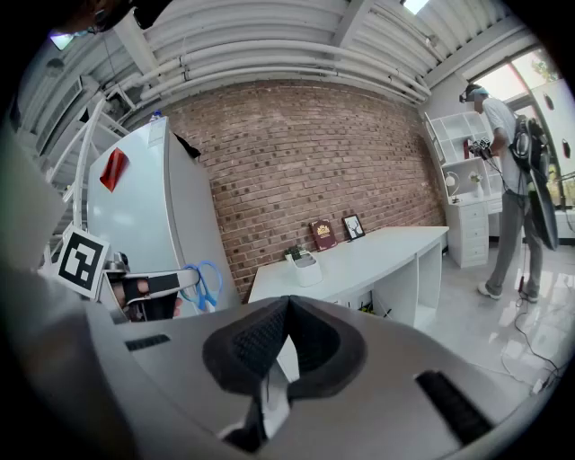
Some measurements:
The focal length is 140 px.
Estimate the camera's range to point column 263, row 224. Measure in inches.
40

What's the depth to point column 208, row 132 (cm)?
93

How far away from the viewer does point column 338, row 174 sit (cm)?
112

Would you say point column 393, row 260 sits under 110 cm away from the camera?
yes

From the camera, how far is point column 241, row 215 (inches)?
39

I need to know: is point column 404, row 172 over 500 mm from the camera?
yes

